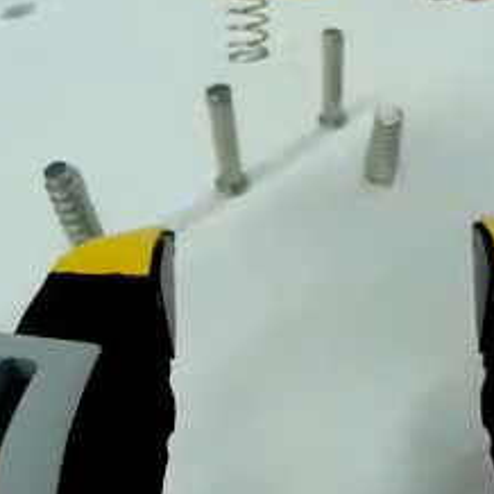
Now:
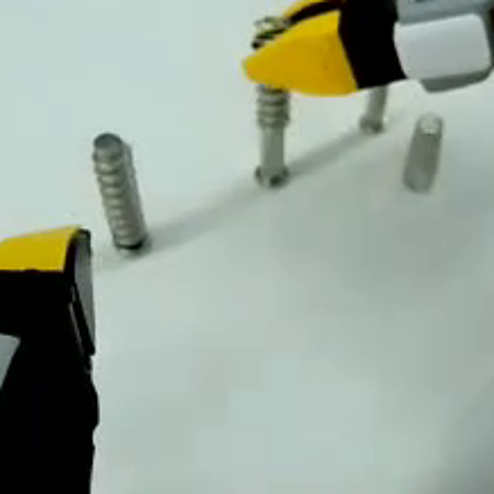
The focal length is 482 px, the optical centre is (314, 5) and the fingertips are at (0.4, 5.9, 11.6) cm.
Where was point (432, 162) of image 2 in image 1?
[394, 154]
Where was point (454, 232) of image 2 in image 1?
[420, 223]
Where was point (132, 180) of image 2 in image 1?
[88, 204]
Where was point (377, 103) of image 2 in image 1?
[332, 98]
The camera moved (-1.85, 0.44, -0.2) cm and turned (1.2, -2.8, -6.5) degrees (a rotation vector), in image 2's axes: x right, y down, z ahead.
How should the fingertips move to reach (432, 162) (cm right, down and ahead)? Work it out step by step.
In image 1: (394, 154)
Lens distortion: too large to triangulate
Depth: about 23.7 cm
Right of the camera: about 6.2 cm
Down from the camera: about 8.2 cm
From the fingertips = (right, down, depth) - fingertips = (6.2, 8.2, 23.7) - (0.4, 5.9, 11.6) = (5.8, 2.3, 12.1) cm
Would the fingertips close on that exact spot? no
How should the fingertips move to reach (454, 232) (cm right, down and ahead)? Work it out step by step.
In image 1: (420, 223)
Lens distortion: too large to triangulate
Depth: about 19.9 cm
Right of the camera: about 6.5 cm
Down from the camera: about 10.5 cm
From the fingertips = (right, down, depth) - fingertips = (6.5, 10.5, 19.9) - (0.4, 5.9, 11.6) = (6.1, 4.6, 8.3) cm
Would the fingertips close on that exact spot? no
